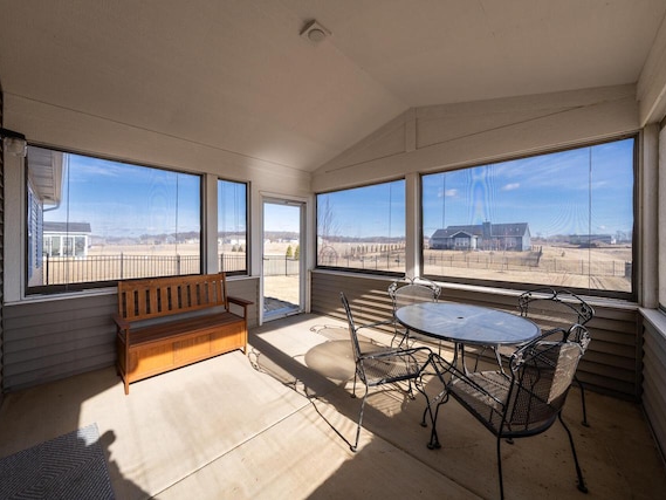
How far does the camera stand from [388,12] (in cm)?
223

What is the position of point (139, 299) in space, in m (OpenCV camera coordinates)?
(-2.05, 0.52, 3.13)

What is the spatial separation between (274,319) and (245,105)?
3.14 m

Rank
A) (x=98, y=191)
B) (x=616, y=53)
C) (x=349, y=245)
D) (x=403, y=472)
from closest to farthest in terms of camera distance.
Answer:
(x=403, y=472) < (x=616, y=53) < (x=98, y=191) < (x=349, y=245)

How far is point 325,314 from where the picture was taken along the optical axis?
5.01m

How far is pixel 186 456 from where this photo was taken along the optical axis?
1.88 metres

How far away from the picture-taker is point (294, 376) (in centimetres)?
291

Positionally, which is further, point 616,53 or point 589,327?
point 589,327

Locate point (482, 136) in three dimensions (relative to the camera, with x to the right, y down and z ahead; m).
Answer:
(1.70, -1.29, 3.32)

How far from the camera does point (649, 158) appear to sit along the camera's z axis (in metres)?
2.37

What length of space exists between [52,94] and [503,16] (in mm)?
3739

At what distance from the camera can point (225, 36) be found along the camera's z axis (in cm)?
240

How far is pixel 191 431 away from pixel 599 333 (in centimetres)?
348

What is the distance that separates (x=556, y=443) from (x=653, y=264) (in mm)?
1655

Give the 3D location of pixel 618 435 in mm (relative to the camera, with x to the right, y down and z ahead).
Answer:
(2013, 1302, 2050)

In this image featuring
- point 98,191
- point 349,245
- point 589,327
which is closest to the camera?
point 589,327

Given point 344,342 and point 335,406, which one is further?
point 344,342

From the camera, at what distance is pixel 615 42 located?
2.11 meters

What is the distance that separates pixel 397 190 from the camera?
426 centimetres

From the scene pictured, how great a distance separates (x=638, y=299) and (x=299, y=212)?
4.35m

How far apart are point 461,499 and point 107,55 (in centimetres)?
389

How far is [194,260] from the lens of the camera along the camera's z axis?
391 centimetres
